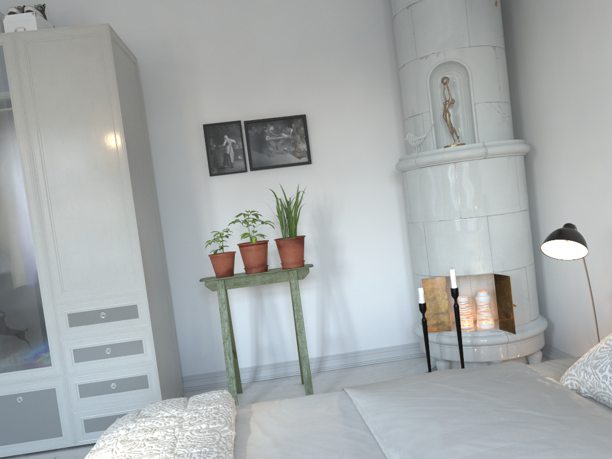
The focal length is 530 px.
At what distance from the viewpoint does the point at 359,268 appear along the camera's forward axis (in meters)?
3.64

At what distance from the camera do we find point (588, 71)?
8.43ft

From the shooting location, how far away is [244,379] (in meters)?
3.57

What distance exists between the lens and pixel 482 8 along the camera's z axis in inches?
114

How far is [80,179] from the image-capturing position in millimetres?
2747

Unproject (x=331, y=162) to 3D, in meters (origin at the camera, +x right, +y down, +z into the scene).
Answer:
(0.18, -0.52, 3.59)

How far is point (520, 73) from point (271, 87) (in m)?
1.57

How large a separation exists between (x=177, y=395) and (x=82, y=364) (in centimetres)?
68

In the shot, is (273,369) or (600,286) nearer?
(600,286)

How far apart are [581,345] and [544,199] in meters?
0.85

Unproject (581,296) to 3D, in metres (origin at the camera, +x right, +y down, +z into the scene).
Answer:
(1.49, 0.31, 2.87)

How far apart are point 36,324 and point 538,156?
4.56 m

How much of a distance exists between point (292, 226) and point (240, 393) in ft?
3.73

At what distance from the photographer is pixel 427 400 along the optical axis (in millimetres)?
1325

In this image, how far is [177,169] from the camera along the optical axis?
3.51 m

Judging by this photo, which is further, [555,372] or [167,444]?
[555,372]

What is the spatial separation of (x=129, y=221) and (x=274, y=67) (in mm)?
1476

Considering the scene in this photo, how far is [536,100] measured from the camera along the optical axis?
3.07m

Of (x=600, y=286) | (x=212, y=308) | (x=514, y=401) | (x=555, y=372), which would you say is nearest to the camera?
(x=514, y=401)

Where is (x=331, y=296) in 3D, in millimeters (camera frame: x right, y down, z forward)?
(178, 394, 3634)

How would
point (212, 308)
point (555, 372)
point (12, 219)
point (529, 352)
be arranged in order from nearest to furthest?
1. point (555, 372)
2. point (529, 352)
3. point (212, 308)
4. point (12, 219)

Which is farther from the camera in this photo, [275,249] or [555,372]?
[275,249]

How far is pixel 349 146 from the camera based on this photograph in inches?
142
